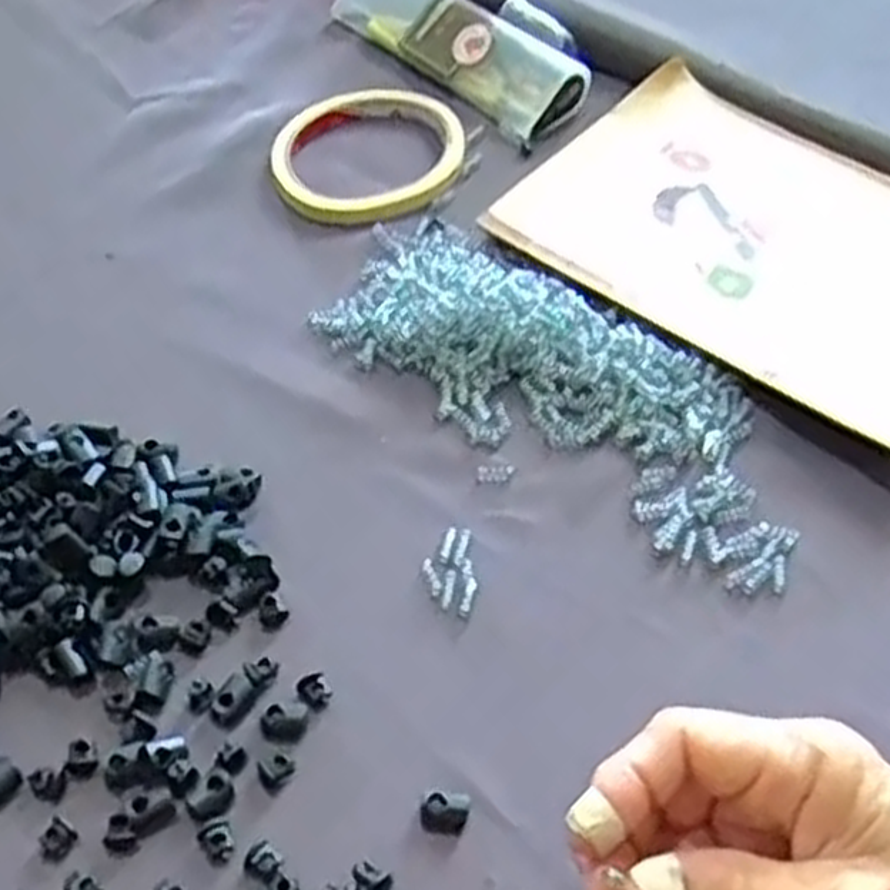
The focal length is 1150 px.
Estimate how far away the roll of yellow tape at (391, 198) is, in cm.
54.9
